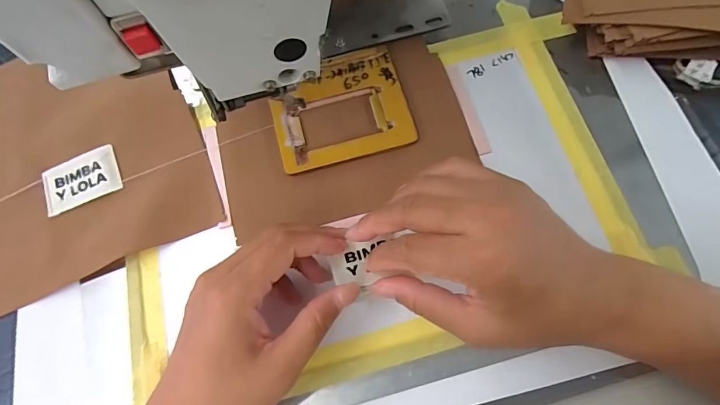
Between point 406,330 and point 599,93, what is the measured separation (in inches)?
9.44

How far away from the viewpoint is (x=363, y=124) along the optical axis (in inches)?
12.99

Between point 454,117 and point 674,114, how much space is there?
0.17m

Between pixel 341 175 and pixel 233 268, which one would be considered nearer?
pixel 233 268

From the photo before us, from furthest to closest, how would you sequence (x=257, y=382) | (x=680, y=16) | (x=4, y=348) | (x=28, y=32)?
(x=680, y=16) > (x=4, y=348) > (x=257, y=382) > (x=28, y=32)

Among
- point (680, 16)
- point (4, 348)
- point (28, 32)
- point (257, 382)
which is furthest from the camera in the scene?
point (680, 16)

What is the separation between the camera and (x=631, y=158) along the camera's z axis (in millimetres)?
311

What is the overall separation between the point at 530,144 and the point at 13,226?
1.306 ft

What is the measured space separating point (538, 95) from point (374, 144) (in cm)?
14.0

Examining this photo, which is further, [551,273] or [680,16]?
[680,16]

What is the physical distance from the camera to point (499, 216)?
20.3 cm

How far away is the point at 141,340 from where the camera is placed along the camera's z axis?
0.918 ft

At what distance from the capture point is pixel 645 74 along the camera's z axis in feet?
1.09

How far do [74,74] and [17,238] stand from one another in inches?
7.11

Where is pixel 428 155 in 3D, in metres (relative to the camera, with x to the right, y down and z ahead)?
(0.053, -0.036, 0.320)

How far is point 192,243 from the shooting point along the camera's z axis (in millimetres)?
303

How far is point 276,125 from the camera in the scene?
0.33 m

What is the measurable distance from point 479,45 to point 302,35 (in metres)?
0.19

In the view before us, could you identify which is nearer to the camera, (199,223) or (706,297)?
(706,297)

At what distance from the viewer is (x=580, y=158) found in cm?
31.1

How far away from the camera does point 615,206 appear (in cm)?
29.8

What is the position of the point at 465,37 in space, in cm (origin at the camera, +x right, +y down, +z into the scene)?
(9.1, -14.2, 35.9)

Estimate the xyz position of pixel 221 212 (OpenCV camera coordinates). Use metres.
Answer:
(-0.103, 0.008, 0.309)
